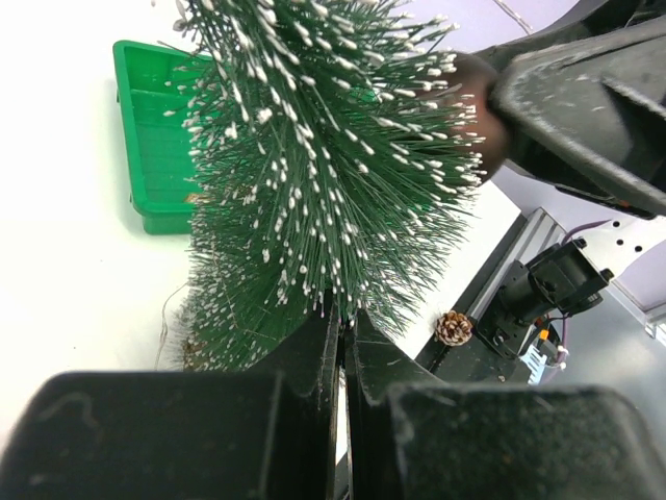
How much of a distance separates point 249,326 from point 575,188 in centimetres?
14.8

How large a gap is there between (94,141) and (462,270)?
514 millimetres

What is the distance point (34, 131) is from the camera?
1.378 feet

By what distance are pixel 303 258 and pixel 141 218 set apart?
1.176 feet

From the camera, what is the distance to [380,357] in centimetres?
8.6

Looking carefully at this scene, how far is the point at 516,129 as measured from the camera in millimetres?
124

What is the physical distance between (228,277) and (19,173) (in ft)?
1.17

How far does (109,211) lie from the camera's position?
411mm

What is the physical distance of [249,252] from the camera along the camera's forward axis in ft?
0.50

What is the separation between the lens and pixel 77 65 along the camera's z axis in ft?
1.61

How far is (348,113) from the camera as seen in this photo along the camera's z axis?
0.355ft

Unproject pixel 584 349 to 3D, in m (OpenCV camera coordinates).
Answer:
(0.397, 0.159, 0.650)

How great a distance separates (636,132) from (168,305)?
1.241 ft

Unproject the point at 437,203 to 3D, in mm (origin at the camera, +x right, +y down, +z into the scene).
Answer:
(30, -14, 122)

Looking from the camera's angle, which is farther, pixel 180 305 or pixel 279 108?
pixel 180 305

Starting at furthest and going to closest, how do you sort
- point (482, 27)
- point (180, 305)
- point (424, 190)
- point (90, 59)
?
point (482, 27), point (90, 59), point (180, 305), point (424, 190)

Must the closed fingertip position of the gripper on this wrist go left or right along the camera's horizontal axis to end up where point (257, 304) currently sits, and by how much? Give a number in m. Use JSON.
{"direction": "left", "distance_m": 0.032}

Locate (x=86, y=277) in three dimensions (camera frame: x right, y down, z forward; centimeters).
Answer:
(-23.0, 2.5, 36.8)

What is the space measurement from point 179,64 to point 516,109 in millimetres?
500

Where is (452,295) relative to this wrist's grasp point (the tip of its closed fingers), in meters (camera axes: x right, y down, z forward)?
(0.161, 0.045, 0.431)

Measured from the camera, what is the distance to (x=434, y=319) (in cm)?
53.9

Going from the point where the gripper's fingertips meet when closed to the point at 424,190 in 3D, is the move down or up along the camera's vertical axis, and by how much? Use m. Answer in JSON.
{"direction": "up", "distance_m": 0.037}

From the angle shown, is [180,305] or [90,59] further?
[90,59]

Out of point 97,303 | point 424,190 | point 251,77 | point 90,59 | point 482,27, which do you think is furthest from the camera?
point 482,27

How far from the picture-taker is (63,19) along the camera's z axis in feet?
1.71

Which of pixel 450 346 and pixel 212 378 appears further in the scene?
pixel 450 346

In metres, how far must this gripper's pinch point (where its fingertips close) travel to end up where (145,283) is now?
0.30
